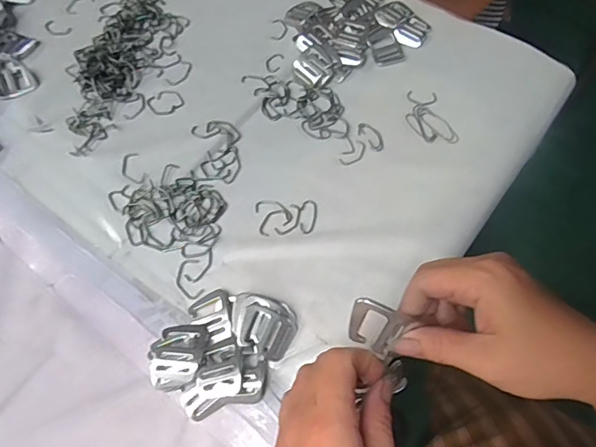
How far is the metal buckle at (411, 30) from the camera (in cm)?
55.1
